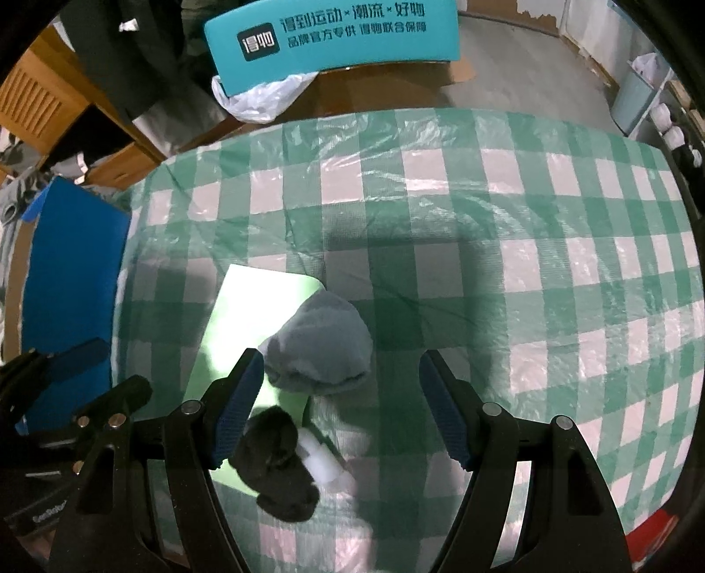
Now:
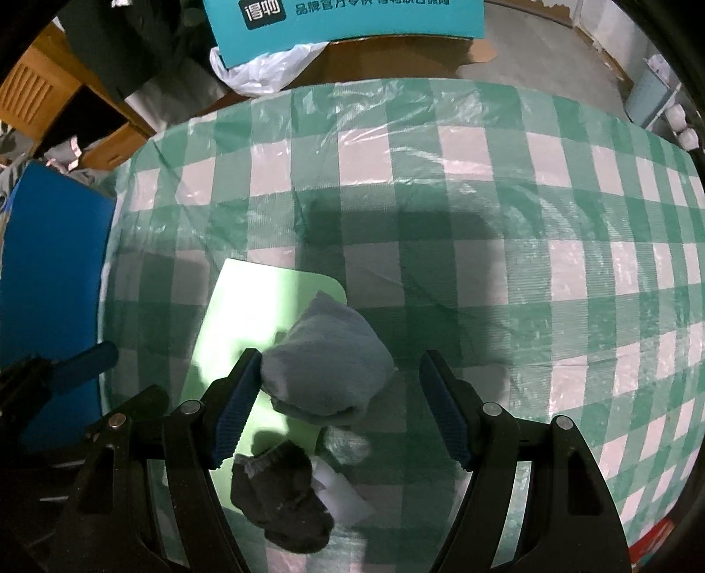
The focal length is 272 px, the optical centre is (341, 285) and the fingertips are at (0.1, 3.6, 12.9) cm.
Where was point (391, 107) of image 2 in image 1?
[363, 137]
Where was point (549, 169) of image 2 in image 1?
[502, 179]
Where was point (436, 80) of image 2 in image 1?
[401, 111]
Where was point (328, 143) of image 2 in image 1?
[312, 169]
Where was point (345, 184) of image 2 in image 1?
[326, 203]
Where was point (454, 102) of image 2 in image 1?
[416, 129]
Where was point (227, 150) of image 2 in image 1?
[230, 175]
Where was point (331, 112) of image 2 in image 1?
[315, 143]
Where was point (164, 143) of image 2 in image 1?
[175, 167]
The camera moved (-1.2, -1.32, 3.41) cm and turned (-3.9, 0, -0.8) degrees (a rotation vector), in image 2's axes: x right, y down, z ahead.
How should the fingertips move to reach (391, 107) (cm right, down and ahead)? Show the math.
In image 1: (363, 137)
Lens distortion: too large to triangulate
Depth ≈ 13.4 cm
Right of the camera ≈ 2.9 cm
Down from the camera ≈ -10.5 cm
From the fingertips = (right, down, depth) - fingertips = (2.9, -10.5, 13.4) - (0.1, 3.6, 12.9) = (2.8, -14.1, 0.5) cm
Is that point where the fingertips would close? no
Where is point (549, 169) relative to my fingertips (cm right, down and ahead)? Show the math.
In image 1: (502, 179)
Lens distortion: too large to triangulate
Depth ≈ 11.9 cm
Right of the camera ≈ 12.8 cm
Down from the camera ≈ -7.1 cm
From the fingertips = (right, down, depth) - fingertips = (12.8, -7.1, 11.9) - (0.1, 3.6, 12.9) = (12.7, -10.7, -1.0) cm
Is that point where the fingertips would close? no
